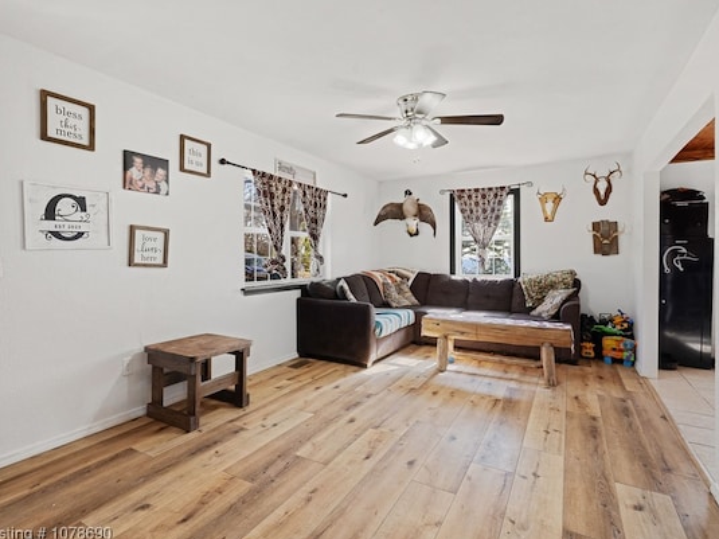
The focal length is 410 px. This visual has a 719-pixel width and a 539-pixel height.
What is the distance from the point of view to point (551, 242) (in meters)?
5.39

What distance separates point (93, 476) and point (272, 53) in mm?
2522

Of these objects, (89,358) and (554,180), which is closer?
(89,358)

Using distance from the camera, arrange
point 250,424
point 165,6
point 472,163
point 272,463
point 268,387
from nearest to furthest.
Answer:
point 165,6 < point 272,463 < point 250,424 < point 268,387 < point 472,163

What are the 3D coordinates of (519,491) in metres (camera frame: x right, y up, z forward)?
(0.78, -1.09, 2.10)

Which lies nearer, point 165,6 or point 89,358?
point 165,6

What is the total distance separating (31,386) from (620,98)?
434 cm

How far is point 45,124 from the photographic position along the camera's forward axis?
228cm

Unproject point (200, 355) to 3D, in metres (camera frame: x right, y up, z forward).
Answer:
(-1.06, -0.57, 2.67)

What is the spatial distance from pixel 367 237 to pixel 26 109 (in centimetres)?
439

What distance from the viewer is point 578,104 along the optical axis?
10.6 ft

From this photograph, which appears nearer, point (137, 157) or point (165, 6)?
point (165, 6)

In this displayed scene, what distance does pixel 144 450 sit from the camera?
2.37 m

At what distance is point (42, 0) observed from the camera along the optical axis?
181 centimetres

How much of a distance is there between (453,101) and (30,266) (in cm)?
298

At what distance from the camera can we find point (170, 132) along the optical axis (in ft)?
9.99

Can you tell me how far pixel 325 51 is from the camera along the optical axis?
7.67ft

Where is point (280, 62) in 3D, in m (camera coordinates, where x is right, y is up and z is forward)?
(-0.49, 1.27, 2.46)

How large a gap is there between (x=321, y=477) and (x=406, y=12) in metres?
2.37

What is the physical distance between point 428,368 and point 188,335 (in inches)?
92.4

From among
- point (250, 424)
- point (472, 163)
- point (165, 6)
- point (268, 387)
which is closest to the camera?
point (165, 6)

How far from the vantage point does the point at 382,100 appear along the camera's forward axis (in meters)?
3.04

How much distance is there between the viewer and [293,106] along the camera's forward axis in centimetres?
320
